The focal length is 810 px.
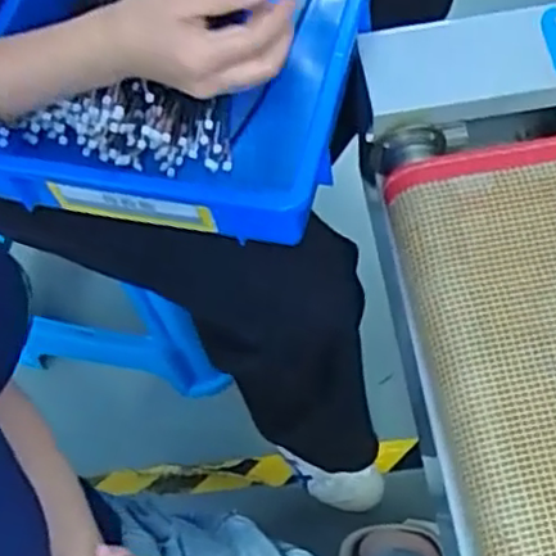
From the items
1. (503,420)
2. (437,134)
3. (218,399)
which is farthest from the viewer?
(218,399)

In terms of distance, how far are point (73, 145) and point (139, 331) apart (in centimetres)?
44.1

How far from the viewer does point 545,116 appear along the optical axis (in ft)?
2.232

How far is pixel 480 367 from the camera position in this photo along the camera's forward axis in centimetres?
57.6

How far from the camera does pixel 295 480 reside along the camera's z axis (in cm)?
111.3

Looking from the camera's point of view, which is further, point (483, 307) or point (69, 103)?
point (69, 103)

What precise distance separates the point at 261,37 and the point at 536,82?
0.239 metres

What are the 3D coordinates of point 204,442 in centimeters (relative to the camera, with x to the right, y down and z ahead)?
(-10.2, 23.4, 115.2)

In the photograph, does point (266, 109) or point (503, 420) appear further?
point (266, 109)

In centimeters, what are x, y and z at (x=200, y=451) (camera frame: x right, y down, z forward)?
(-10.8, 24.6, 115.0)

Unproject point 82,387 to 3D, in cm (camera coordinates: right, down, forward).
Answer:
(-27.2, 15.5, 116.6)

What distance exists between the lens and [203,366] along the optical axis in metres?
1.152

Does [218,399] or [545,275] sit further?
[218,399]

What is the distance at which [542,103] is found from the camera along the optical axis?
66.7 cm

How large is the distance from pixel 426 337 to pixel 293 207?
0.139 meters

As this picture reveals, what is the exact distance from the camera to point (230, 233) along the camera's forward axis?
63.6cm

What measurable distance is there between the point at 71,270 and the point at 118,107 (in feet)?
1.414

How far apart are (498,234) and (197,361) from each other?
62.1cm

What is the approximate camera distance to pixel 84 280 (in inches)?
42.82

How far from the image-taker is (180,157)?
0.686 meters

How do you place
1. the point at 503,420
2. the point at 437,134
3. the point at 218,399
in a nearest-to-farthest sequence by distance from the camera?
the point at 503,420 < the point at 437,134 < the point at 218,399

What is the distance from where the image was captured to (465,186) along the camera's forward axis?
630 mm

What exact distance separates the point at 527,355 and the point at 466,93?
22.1 centimetres
